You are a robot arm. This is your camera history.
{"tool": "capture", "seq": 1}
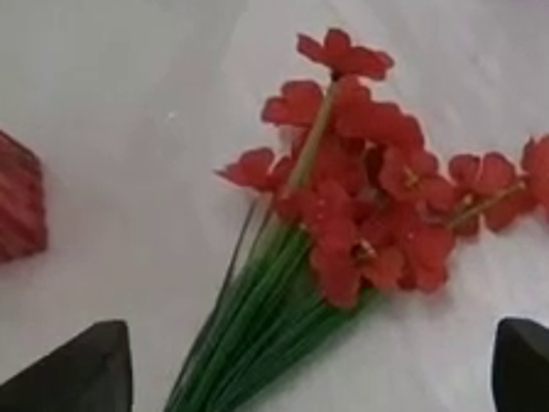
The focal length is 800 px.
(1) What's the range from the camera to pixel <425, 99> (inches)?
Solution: 14.0 in
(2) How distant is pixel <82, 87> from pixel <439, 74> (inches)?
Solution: 7.1 in
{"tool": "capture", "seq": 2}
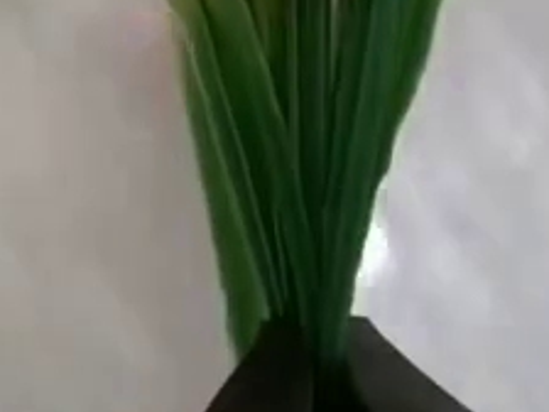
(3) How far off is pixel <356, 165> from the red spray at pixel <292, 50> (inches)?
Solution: 0.6 in
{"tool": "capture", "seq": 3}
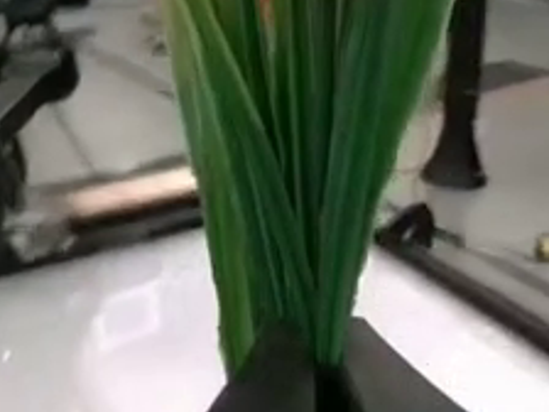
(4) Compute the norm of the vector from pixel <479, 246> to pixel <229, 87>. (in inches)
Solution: 118.7 in
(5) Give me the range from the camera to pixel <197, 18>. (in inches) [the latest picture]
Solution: 3.9 in
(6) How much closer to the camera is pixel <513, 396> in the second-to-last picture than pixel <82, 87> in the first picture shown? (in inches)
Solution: 8.8 in
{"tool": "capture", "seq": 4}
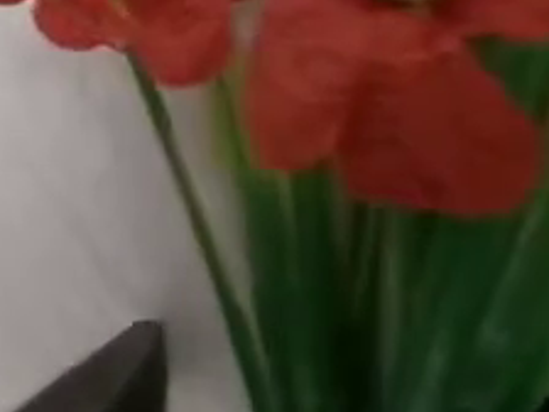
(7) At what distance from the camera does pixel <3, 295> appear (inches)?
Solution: 4.3 in
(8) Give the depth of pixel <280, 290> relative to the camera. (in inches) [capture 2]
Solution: 4.1 in
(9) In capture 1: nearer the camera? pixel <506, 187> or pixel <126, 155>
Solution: pixel <506, 187>
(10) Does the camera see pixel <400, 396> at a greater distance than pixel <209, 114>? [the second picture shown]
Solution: no
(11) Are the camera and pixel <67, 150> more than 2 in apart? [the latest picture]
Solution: yes
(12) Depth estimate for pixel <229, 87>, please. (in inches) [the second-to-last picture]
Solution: 3.9 in
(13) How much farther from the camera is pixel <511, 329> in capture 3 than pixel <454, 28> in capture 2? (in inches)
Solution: 19.8 in
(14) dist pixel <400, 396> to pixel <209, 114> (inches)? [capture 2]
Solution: 1.7 in
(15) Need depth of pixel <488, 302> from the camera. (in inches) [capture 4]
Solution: 3.6 in
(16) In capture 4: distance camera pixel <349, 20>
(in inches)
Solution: 3.2 in
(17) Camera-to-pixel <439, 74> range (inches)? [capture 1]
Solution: 14.2 in
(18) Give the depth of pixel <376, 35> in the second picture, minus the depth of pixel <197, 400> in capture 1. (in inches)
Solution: -8.4 in
